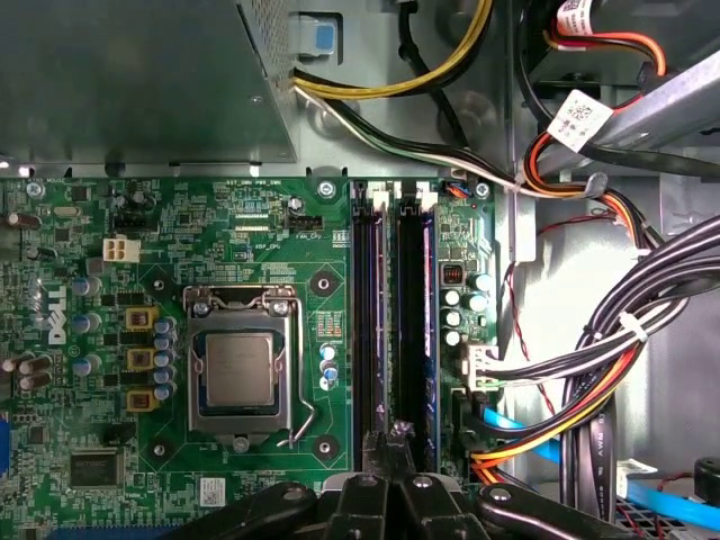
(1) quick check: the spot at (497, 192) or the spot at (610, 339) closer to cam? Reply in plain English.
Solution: Pretty sure it's the spot at (610, 339).
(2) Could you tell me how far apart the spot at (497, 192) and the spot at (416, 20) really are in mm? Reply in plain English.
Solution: Roughly 95mm.
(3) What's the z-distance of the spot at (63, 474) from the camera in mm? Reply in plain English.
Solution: It's roughly 201mm from the lens.
